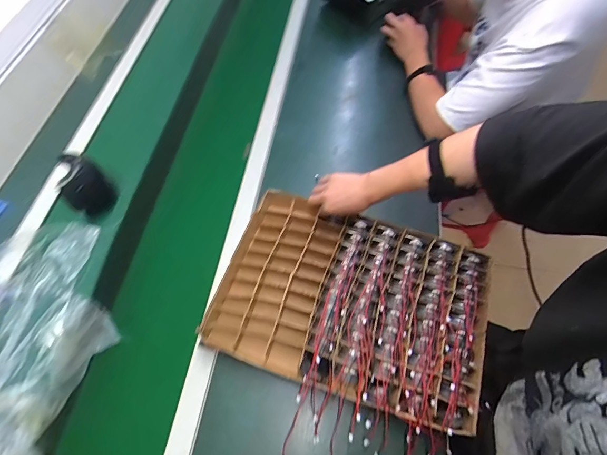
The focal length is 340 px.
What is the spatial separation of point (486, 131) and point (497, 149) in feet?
0.087

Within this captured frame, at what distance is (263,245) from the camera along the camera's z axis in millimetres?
647

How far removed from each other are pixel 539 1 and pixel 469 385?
710mm

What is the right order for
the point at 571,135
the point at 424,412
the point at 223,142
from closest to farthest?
the point at 571,135 < the point at 424,412 < the point at 223,142

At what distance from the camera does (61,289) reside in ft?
2.131

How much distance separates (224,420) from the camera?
553 mm

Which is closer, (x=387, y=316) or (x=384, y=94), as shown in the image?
(x=387, y=316)

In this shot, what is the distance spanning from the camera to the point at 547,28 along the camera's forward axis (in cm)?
61.1

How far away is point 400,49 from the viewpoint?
0.920 meters

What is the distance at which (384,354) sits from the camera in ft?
1.795

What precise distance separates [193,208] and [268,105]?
1.111 ft

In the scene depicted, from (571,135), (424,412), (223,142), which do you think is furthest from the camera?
(223,142)

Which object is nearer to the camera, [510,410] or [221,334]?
[510,410]

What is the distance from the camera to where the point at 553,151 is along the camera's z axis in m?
0.337

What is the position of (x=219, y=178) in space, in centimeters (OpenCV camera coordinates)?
(-19.4, -11.5, 78.3)

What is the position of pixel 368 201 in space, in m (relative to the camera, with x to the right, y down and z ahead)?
(0.108, -0.042, 0.557)

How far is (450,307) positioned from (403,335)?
0.099 meters

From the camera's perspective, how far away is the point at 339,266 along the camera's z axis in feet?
2.043

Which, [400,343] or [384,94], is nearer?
[400,343]

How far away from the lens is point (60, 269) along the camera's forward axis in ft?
2.196

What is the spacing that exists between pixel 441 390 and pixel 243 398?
32.3 centimetres

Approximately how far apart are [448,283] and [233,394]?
0.420 meters

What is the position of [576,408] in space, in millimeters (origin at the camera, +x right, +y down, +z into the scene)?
(216, 143, 266)
